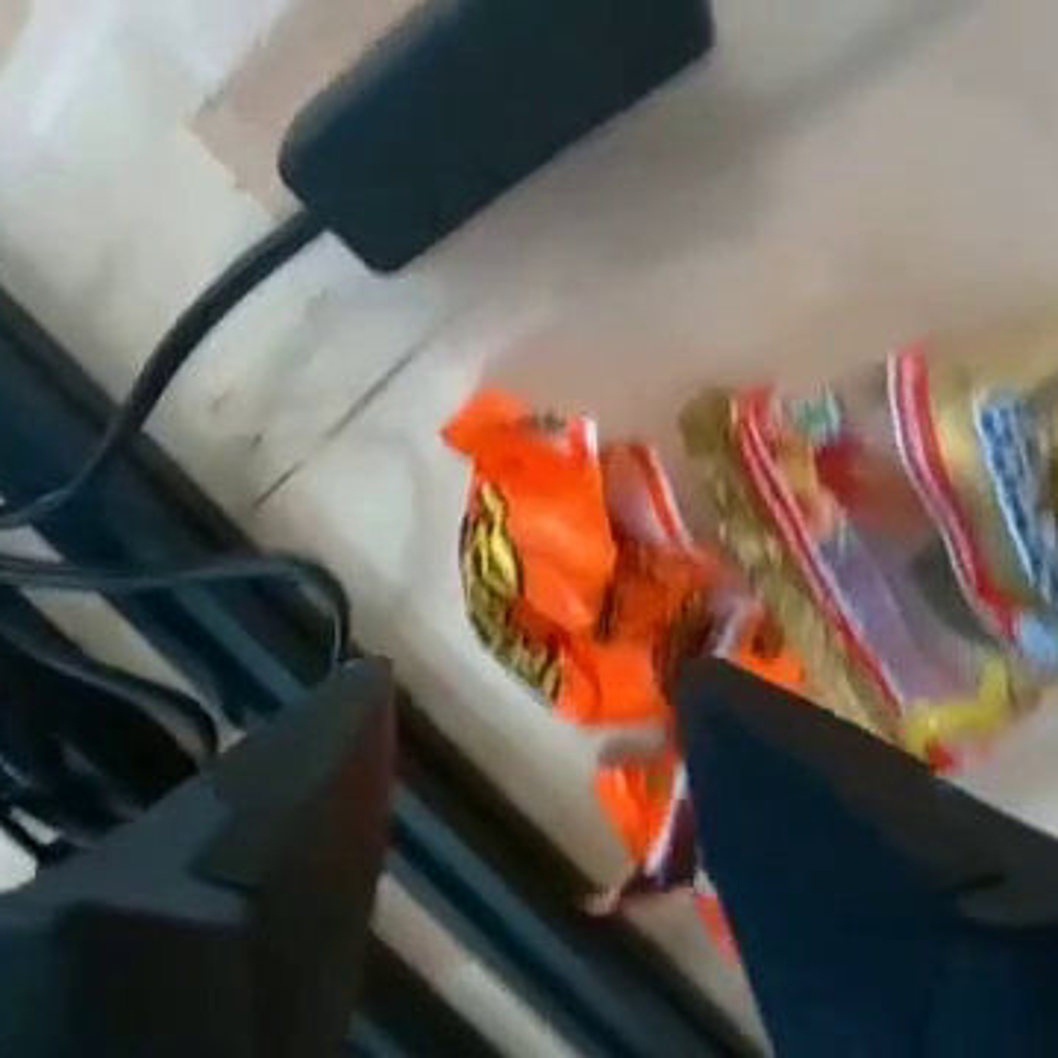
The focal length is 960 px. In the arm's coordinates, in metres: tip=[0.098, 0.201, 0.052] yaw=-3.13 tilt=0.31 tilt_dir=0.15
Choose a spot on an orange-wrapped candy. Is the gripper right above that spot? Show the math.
Orange-wrapped candy: at (553, 565)
Where the gripper would land: (614, 563)
Gap right in the image ~ -0.009 m
Gap up in the image ~ -0.001 m
Image right, in the arm's axes = (cos(yaw), sin(yaw)) = (cos(-3.13), sin(-3.13)) = (-1.000, -0.012)
Image up, in the arm's axes = (-sin(yaw), cos(yaw)) = (0.012, -1.000)
Move = gap right * image right + gap up * image up = -0.009 * (-1.000, -0.012) + (-0.001) * (0.012, -1.000) = (0.009, 0.001) m
Target = tip + move = (0.098, 0.201) + (0.009, 0.001) = (0.107, 0.202) m
Length of the move = sqrt(0.009**2 + 0.001**2) = 0.009 m
Lined up (within 0.02 m)? 0.009 < 0.02, so yes
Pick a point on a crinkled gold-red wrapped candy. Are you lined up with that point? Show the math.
Crinkled gold-red wrapped candy: at (941, 530)
Where the gripper would land: (614, 563)
Gap right in the image ~ 0.046 m
Gap up in the image ~ 0.006 m
Image right, in the arm's axes = (cos(yaw), sin(yaw)) = (cos(-3.13), sin(-3.13)) = (-1.000, -0.012)
Image up, in the arm's axes = (-sin(yaw), cos(yaw)) = (0.012, -1.000)
Move = gap right * image right + gap up * image up = 0.046 * (-1.000, -0.012) + 0.006 * (0.012, -1.000) = (-0.046, -0.007) m
Target = tip + move = (0.098, 0.201) + (-0.046, -0.007) = (0.052, 0.194) m
Length of the move = sqrt((-0.046)**2 + (-0.007)**2) = 0.047 m
Lined up (within 0.02 m)? 0.047 >= 0.02, so no
